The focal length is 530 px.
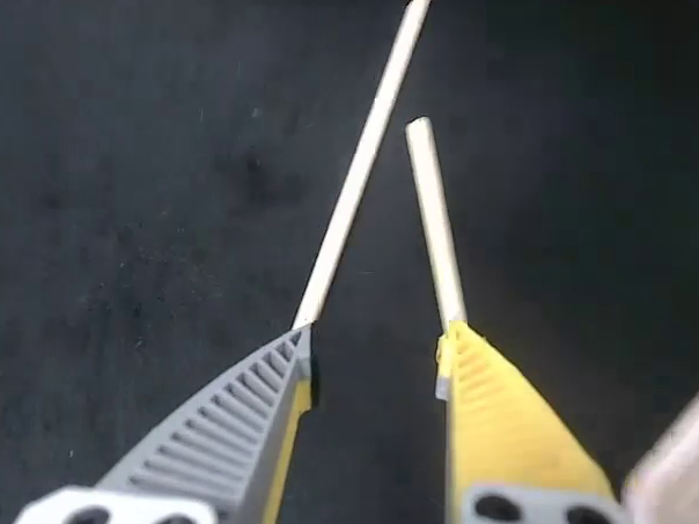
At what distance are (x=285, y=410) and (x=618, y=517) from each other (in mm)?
62

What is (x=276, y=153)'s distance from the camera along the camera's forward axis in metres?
0.192

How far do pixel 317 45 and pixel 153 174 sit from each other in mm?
77

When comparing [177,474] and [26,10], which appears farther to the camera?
[26,10]

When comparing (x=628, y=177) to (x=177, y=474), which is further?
(x=628, y=177)

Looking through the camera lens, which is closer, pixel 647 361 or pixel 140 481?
pixel 140 481

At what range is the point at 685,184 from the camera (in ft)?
0.612

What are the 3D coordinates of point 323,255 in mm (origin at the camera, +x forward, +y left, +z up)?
(192, 10, 3)

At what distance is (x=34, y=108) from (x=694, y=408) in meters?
0.262

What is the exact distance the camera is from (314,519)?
19.2cm

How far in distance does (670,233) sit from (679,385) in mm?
54

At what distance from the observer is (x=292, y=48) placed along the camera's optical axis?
0.192 meters

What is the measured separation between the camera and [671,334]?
18.8 centimetres

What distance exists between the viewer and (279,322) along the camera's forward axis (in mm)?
193

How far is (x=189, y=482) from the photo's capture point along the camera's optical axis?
0.083 m

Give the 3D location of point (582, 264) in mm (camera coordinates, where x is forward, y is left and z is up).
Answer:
(189, -83, -1)

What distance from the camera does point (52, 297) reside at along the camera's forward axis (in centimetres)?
19.6

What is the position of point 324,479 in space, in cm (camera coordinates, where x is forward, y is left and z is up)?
(19.1, 0.9, -7.9)

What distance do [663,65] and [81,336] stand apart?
232mm

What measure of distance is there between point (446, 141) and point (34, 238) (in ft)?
0.514

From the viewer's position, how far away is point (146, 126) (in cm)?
19.4
